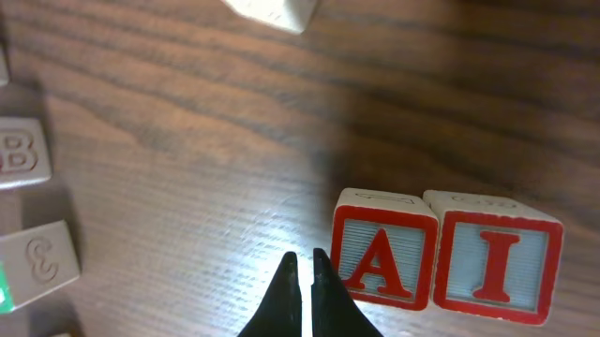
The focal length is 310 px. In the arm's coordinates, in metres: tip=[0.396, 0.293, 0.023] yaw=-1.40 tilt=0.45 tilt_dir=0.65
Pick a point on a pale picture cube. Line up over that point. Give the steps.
Pale picture cube: at (38, 258)
Where the gripper would land: (313, 250)
Error right in the picture ≈ -0.122 m
Error up in the picture ≈ -0.008 m
Picture right, in the arm's axes = (cos(yaw), sin(yaw)) = (cos(-1.40), sin(-1.40)) = (0.170, -0.985)
Picture up, in the arm's axes = (-sin(yaw), cos(yaw)) = (0.985, 0.170)
Move = error right × picture right + error up × picture up = -0.122 × (0.170, -0.985) + (-0.008) × (0.985, 0.170) = (-0.029, 0.119) m
New position = tip + move = (0.396, 0.293) + (-0.029, 0.119) = (0.367, 0.412) m
Length of the move = √((-0.029)² + 0.119²) = 0.122 m
Already lined up (within 0.02 m)? 0.122 ≥ 0.02, so no
